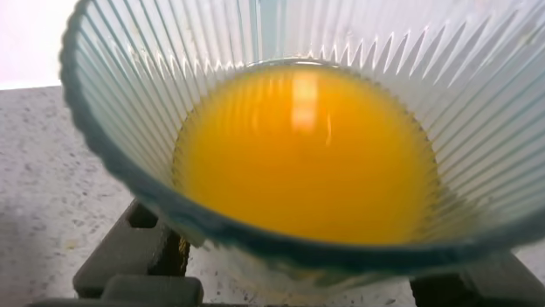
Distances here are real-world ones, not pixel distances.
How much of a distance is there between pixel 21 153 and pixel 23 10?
0.103 metres

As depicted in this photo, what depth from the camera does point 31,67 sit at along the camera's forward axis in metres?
0.234

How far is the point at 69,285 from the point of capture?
0.160m

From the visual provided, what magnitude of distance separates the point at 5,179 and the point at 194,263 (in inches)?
5.96

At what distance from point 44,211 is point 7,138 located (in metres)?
0.079

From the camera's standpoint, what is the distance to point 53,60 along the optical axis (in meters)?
0.234

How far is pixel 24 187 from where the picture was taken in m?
0.192

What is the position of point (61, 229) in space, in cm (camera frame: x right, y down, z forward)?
(-13.5, 4.9, 17.7)

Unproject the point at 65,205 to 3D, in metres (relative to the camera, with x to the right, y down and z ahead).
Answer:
(-0.139, 0.035, 0.186)

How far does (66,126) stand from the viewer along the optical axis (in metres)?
0.221

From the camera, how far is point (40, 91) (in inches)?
9.46

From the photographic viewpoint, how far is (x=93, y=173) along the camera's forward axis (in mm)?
200

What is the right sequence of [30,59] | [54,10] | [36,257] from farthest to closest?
[30,59] > [54,10] > [36,257]

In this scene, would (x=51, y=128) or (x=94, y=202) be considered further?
(x=51, y=128)

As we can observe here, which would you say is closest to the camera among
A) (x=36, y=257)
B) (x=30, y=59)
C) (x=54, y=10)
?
(x=36, y=257)

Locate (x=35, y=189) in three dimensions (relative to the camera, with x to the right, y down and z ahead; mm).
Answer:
(-164, 25, 192)

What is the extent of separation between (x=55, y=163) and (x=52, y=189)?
0.070ft

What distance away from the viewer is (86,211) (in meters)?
0.185

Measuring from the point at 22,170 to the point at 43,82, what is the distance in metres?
0.089

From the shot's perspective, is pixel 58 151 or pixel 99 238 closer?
pixel 99 238

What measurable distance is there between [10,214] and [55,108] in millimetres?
92

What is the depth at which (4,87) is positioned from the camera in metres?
0.240
